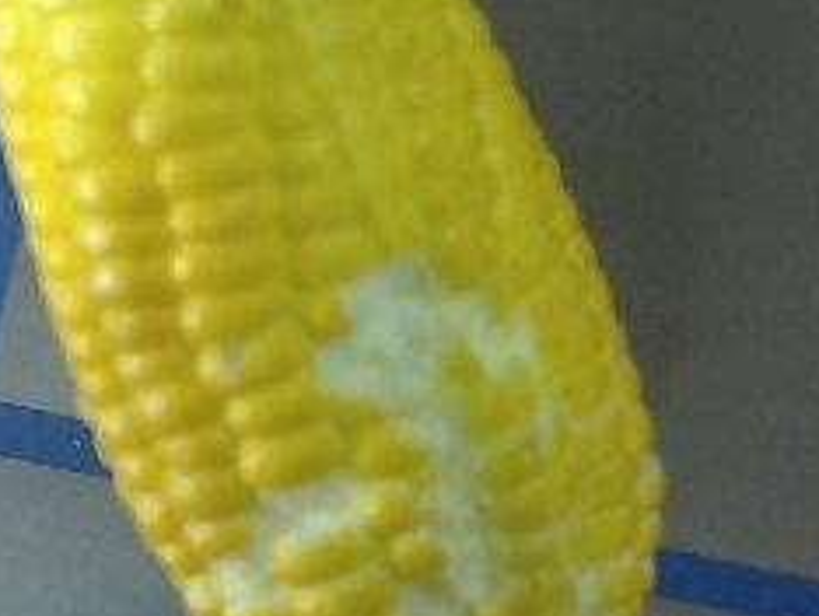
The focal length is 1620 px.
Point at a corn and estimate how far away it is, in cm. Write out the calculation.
Position in the image: (327, 295)
Edges: (54, 317), (522, 112)
Size in the image = sqrt((522 - 54)^2 + (317 - 112)^2) = 511 px
Real size ≈ 4.0 cm
Depth = focal length * real size / size in the image = 1620 * 4.0 / 511 = 12.7 cm
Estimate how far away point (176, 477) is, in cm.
12.2
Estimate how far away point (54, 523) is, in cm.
28.5
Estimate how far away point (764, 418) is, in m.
0.29
